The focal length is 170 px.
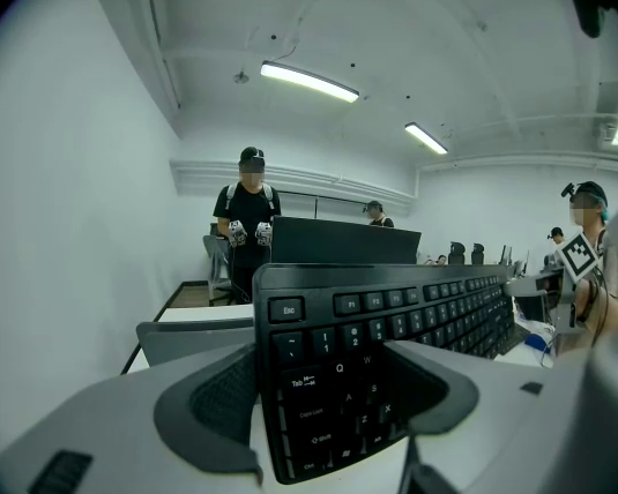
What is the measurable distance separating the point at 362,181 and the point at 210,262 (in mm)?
2909

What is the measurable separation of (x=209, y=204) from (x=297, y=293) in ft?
10.22

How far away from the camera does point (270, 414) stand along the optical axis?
0.08m

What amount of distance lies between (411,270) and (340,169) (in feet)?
11.20

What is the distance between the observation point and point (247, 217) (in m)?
1.23

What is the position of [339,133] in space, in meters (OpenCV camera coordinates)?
(0.559, -2.193, 3.003)

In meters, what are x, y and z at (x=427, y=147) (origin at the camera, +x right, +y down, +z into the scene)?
(2.582, -2.245, 3.093)

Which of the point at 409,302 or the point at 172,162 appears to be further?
the point at 172,162

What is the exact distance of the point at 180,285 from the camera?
8.126 feet

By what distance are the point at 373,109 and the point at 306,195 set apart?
1.98 metres

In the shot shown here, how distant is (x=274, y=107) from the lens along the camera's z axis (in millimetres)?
2503

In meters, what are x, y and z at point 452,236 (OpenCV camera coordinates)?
(2.989, -0.272, 3.008)

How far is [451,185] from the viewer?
304.4 cm

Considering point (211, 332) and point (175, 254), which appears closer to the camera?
point (211, 332)

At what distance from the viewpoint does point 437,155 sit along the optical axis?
326.3 centimetres

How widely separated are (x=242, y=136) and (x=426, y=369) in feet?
10.62

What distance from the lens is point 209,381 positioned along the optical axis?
0.06 meters

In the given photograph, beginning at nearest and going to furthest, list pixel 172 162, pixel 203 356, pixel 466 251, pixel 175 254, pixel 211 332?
pixel 203 356 < pixel 211 332 < pixel 172 162 < pixel 175 254 < pixel 466 251

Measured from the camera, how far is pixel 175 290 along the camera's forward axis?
2237 millimetres

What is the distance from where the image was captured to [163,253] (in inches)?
75.56

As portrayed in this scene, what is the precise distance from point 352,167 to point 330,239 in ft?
10.69

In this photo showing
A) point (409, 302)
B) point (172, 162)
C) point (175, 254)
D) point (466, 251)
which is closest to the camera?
point (409, 302)

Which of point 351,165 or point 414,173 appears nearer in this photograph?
point 351,165
